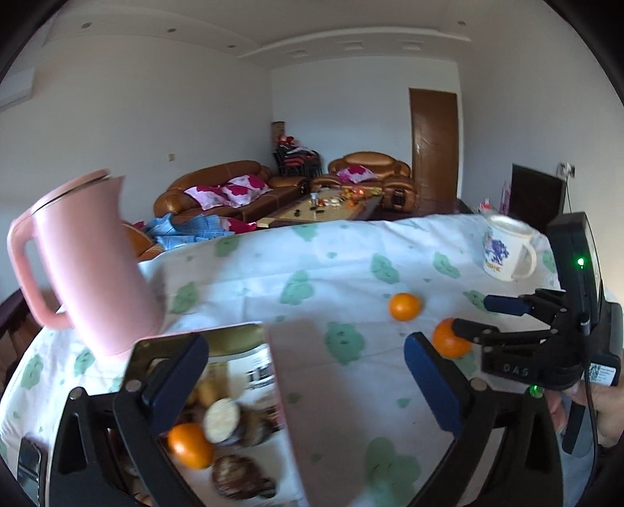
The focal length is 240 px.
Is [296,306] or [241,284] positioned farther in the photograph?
[241,284]

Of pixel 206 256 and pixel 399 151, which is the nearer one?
pixel 206 256

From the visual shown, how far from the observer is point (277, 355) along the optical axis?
24.3cm

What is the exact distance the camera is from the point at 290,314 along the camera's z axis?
30.3cm

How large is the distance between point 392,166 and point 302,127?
185.1cm

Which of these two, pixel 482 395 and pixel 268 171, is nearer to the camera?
pixel 482 395

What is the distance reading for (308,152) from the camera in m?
3.84

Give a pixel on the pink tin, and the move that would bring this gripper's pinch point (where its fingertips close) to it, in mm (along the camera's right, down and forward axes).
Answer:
[259, 378], offset (-45, 74, 81)

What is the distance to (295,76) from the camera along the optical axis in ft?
11.41

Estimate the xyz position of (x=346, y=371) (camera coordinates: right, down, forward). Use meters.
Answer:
(0.041, 0.103, 0.218)

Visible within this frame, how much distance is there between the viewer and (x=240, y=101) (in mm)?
3117

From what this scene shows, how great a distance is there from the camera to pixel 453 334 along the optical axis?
0.20 metres

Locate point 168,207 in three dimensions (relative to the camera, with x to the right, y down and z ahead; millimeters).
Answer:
(-1396, -609, 2100)

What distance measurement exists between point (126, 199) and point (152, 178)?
1.334 feet

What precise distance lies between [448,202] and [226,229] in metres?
3.90

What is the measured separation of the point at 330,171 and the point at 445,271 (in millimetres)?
3748

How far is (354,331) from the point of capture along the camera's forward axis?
0.873 ft

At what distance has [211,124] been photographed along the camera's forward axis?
2.71 meters
